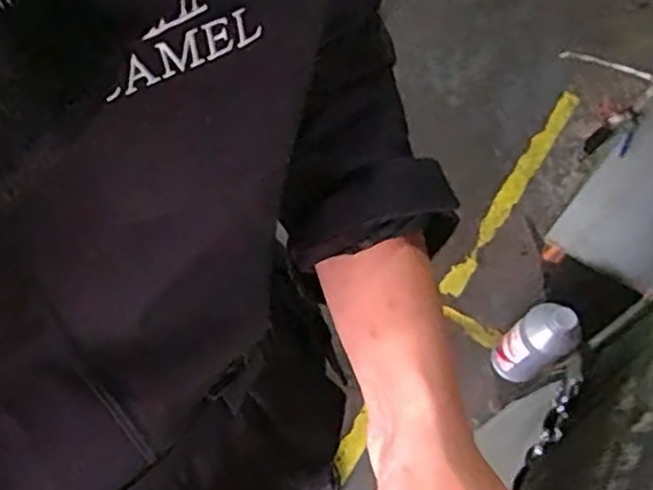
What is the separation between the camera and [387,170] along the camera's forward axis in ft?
1.25

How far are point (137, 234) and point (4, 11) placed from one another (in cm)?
11.6

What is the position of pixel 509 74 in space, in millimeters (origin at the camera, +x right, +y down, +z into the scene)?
(431, -410, 1796)

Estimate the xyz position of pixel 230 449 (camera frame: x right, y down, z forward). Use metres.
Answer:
(-0.058, 0.122, 0.388)

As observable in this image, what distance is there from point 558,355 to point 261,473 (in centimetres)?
91.9

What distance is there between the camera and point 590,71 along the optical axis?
6.045 feet

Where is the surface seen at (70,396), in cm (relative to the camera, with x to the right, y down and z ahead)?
(-10.5, 6.2, 25.9)

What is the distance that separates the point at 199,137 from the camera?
0.750 ft

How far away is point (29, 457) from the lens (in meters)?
0.25

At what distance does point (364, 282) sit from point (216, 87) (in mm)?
180

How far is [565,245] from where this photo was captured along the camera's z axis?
1402mm

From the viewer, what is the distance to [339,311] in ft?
1.29

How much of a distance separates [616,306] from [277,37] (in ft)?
4.40

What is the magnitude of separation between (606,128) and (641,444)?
76.9cm

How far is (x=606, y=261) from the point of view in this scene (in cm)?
133.5

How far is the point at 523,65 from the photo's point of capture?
6.053ft

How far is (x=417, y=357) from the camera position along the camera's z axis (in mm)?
355
